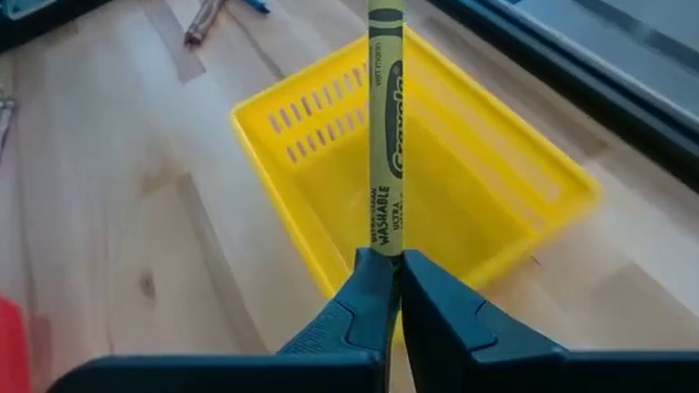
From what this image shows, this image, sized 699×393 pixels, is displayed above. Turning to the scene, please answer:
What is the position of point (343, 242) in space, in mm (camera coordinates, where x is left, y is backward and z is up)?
(3, -231, -25)

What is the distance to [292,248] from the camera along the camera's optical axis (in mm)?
240

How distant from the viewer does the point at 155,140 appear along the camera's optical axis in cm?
31.6

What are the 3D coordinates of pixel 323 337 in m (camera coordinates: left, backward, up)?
(0.004, -0.062, -0.021)

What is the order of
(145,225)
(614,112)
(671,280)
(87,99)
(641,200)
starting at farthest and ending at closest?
1. (87,99)
2. (145,225)
3. (614,112)
4. (641,200)
5. (671,280)

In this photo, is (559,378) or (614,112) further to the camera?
(614,112)

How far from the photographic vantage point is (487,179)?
0.219m

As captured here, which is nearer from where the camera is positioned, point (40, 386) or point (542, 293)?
point (542, 293)

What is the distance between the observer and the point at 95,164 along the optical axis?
0.315m

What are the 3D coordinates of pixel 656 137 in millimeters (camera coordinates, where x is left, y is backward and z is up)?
(-164, -214, 31)

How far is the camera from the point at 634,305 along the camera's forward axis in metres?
0.184

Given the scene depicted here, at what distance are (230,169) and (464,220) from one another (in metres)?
0.158

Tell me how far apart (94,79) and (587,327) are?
42.5 cm

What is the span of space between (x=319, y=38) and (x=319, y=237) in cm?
19.4

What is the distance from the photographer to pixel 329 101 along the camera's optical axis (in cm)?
24.3

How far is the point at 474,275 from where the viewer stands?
15.0cm

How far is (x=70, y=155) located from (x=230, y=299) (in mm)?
201

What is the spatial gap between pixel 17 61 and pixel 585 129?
0.521 m

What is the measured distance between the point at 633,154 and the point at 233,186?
240mm

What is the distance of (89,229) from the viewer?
0.280 meters

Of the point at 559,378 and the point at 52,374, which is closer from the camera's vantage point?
the point at 559,378

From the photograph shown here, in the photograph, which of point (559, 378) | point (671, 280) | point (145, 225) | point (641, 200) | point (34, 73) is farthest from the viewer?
point (34, 73)

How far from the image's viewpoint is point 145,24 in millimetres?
414
